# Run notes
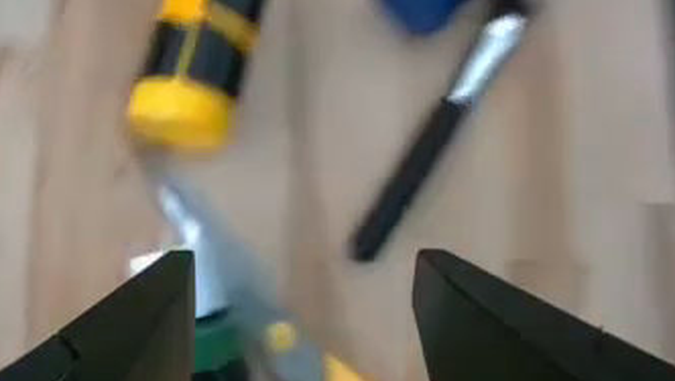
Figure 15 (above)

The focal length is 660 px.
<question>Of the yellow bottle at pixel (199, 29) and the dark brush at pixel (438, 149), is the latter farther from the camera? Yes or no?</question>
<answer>yes</answer>
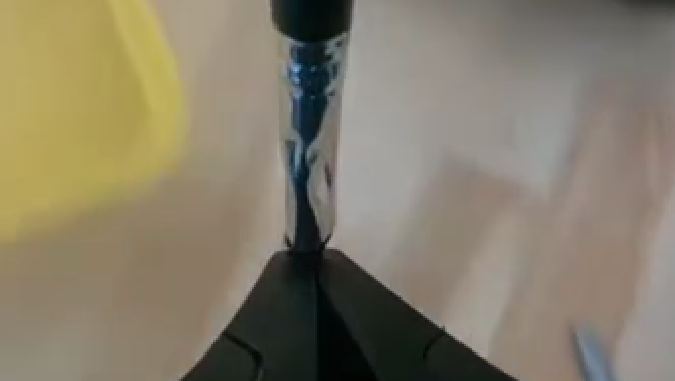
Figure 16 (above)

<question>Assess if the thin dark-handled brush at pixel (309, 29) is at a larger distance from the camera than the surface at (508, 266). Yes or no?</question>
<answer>no</answer>
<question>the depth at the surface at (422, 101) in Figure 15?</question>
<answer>0.264 meters</answer>
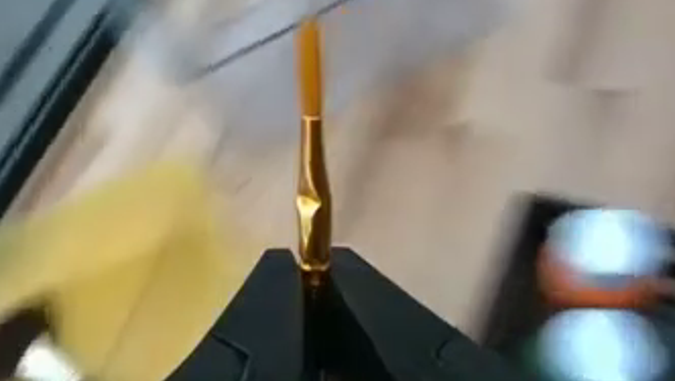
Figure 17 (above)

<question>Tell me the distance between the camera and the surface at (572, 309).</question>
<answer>0.279 meters</answer>
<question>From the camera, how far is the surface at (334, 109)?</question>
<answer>0.436 meters</answer>
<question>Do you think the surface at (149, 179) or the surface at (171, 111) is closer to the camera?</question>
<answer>the surface at (149, 179)</answer>
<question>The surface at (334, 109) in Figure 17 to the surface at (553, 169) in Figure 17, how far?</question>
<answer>0.139 meters</answer>
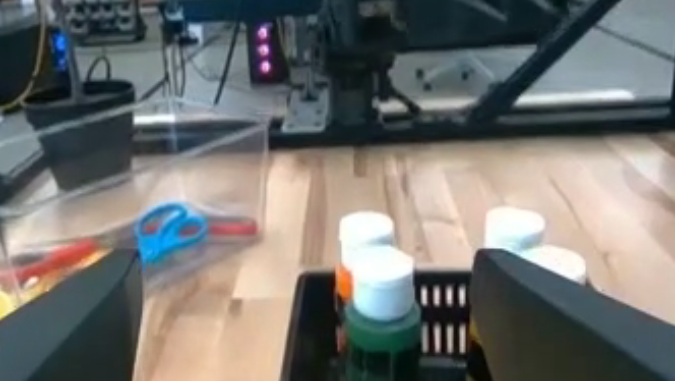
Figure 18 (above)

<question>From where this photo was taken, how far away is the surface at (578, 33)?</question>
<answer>0.716 meters</answer>
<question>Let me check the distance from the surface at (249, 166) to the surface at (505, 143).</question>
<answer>0.334 meters</answer>
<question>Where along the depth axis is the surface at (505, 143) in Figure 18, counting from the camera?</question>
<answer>0.741 meters</answer>
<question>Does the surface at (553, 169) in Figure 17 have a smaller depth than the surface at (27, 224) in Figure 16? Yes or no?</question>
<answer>no</answer>
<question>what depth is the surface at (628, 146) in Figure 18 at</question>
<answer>0.713 meters</answer>
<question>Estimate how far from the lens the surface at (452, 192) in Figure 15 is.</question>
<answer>0.264 meters</answer>
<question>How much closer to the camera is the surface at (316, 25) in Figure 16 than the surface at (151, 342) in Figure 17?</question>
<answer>0.314 meters</answer>
